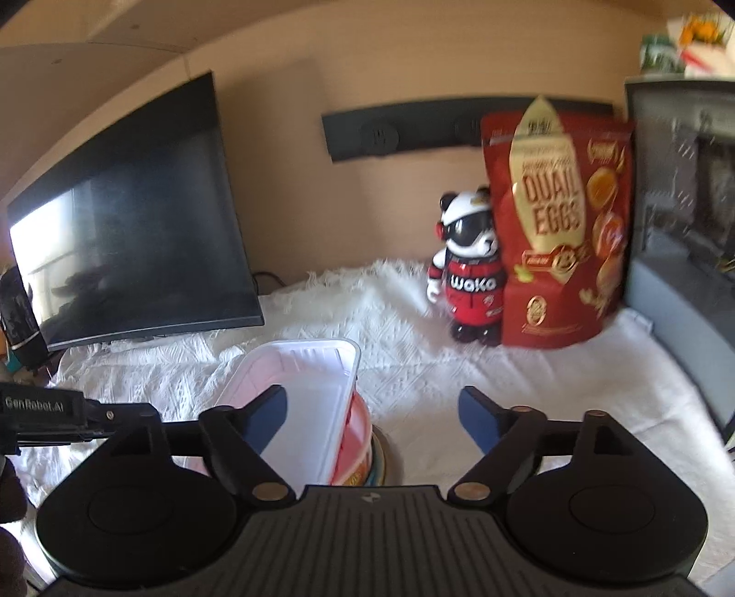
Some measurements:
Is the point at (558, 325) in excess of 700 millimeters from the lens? no
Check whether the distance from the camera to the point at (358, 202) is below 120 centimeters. yes
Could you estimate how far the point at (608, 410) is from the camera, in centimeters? 35.7 centimeters
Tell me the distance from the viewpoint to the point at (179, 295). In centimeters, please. 53.8 centimeters
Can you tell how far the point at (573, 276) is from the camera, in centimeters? 41.6 centimeters
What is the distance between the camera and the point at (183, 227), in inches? 19.1 inches
